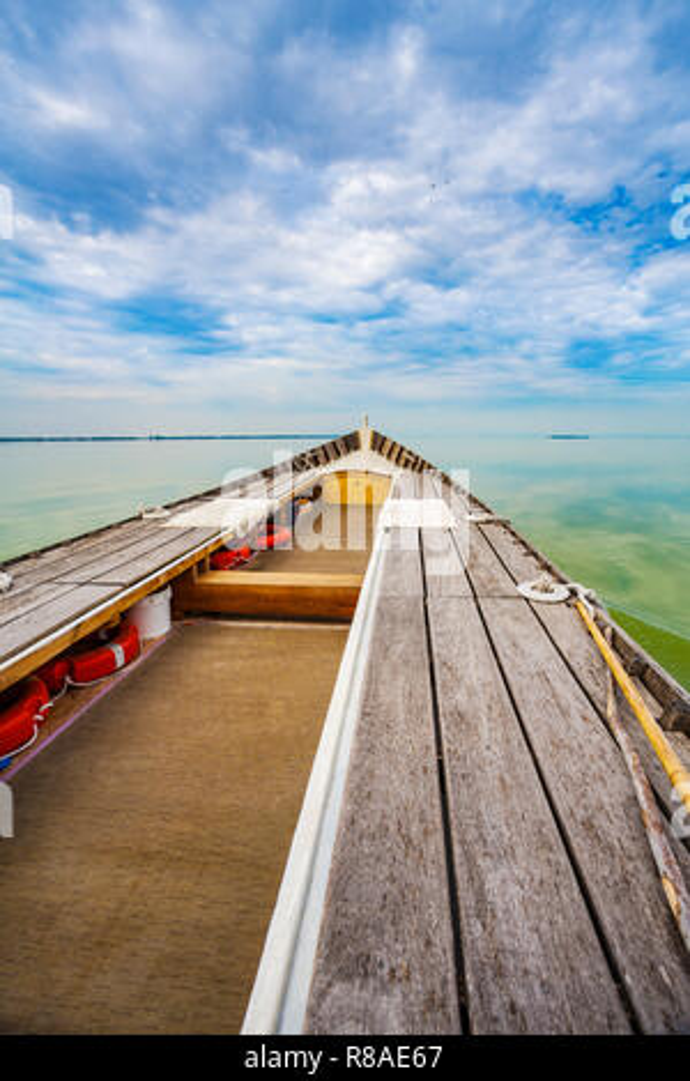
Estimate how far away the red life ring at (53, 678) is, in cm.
308.8
